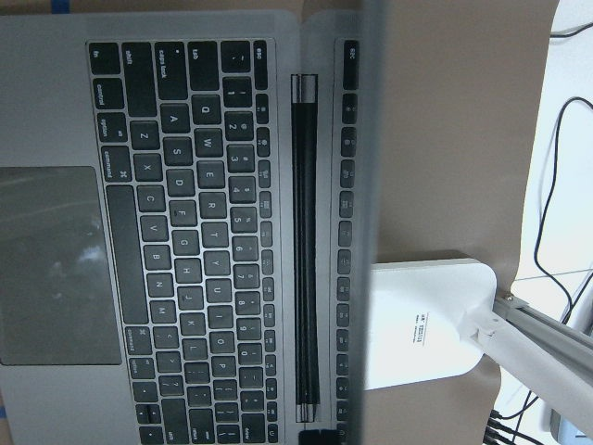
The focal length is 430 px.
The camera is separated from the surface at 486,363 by 46.6 centimetres.
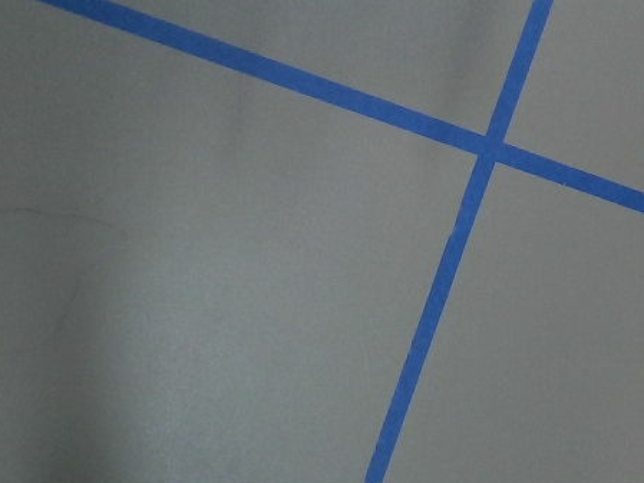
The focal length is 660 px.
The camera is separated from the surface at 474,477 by 35.4 centimetres.
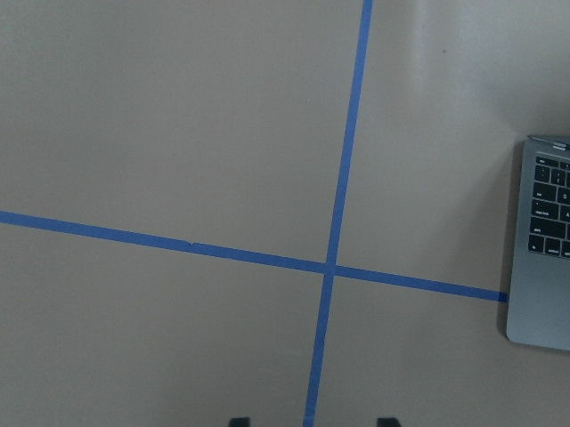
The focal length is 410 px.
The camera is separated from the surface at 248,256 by 38.9 centimetres.
